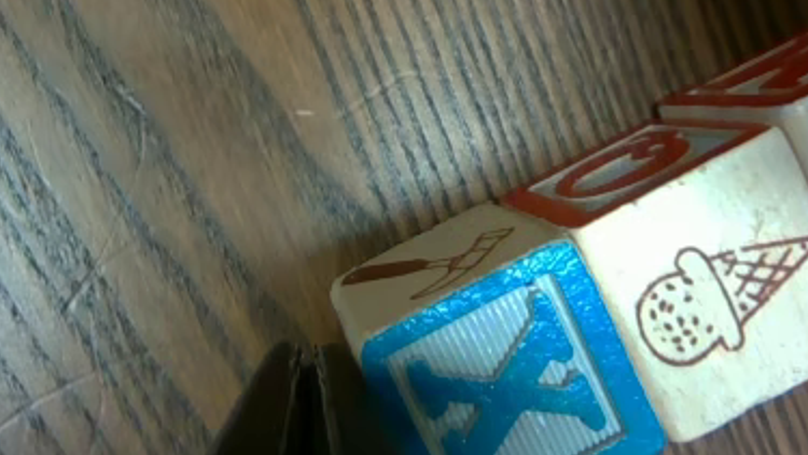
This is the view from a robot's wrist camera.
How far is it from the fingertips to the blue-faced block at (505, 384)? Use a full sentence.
Measured at the fingertips, my distance to the blue-faced block at (505, 384) is 1.1 inches.
